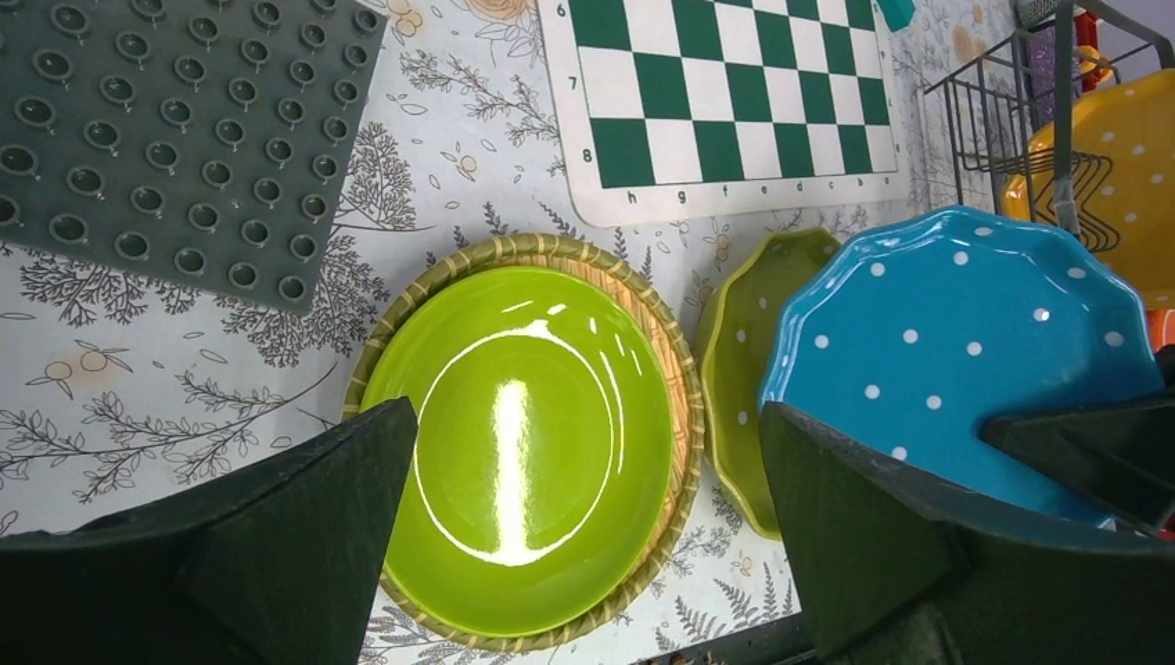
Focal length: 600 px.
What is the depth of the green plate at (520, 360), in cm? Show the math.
Physical size ~ 14.9 cm
Edges: (497, 270), (546, 629)
Size in pixels = sqrt((546 - 497)**2 + (629 - 270)**2) = 362 px
Distance from the camera = focal length * physical size / size in pixels = 600 * 14.9 / 362 = 24.7 cm
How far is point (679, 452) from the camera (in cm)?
30.2
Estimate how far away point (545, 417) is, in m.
0.267
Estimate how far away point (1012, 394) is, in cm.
31.0
